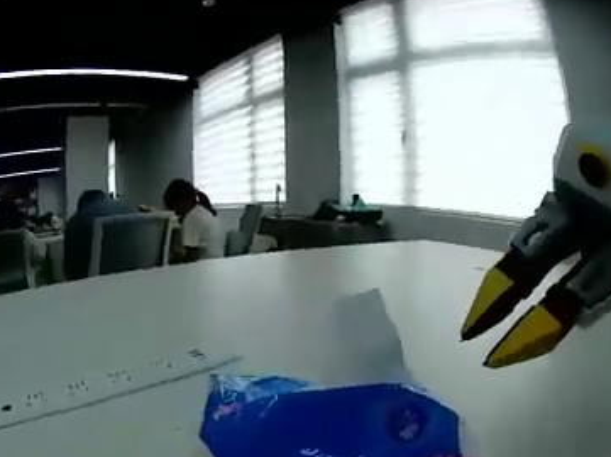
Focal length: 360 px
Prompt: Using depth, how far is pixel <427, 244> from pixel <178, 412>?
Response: Best guess: 1.481m.

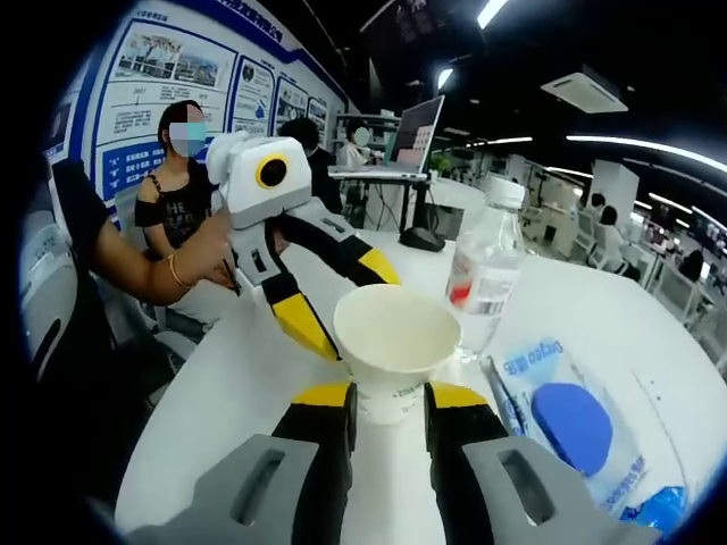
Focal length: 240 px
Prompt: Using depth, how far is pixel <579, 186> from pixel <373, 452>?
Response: Best guess: 5.909m.

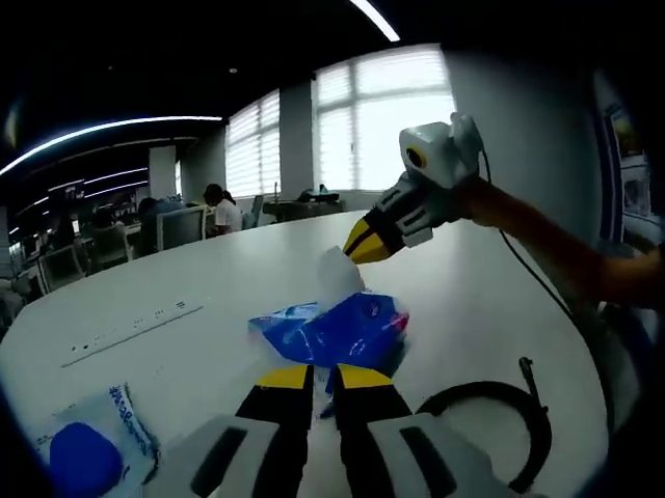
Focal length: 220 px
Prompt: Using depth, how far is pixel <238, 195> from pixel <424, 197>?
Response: Best guess: 4.432m.

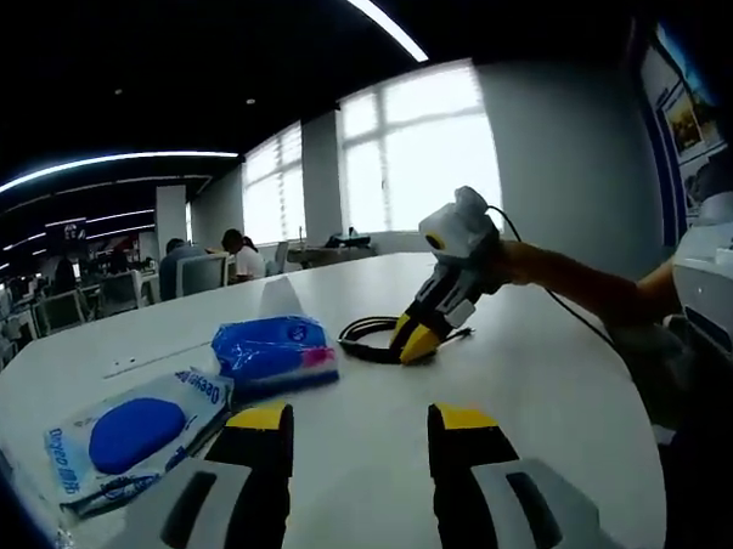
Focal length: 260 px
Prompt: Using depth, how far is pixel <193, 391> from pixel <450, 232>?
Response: Best guess: 0.311m.

